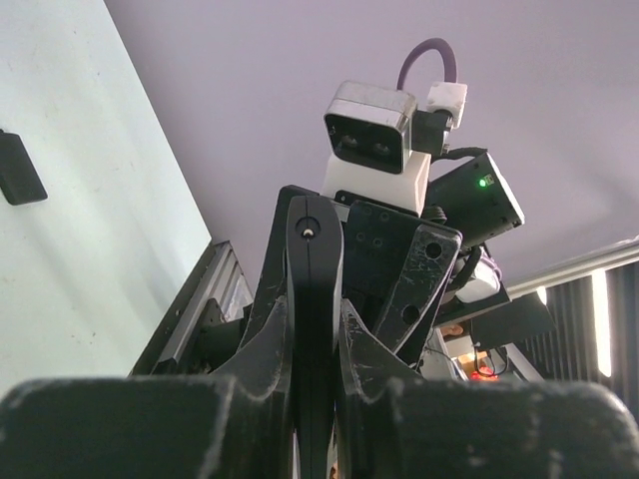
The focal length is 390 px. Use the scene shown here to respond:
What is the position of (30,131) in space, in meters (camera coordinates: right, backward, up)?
(-0.259, -0.342, 0.099)

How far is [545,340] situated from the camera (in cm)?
309.5

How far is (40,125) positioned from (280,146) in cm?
42.7

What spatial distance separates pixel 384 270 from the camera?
213mm

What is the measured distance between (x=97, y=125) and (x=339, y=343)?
0.48 m

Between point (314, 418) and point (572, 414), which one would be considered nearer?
point (572, 414)

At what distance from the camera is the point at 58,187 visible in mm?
356

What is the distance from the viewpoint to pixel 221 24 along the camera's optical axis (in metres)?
0.65

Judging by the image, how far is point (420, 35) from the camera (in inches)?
26.84

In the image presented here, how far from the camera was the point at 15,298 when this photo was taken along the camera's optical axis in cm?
27.5

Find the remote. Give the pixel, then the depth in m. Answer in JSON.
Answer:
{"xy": [315, 289], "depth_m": 0.085}

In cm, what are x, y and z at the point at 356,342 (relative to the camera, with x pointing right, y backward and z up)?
(0.8, -9.6, -2.5)

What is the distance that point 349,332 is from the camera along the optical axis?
10.2 centimetres

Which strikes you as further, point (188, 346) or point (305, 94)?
point (305, 94)

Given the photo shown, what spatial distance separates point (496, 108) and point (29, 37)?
71.8 cm

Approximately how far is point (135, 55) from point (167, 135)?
138 mm

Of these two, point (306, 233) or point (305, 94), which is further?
point (305, 94)

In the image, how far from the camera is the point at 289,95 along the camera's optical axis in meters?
0.70
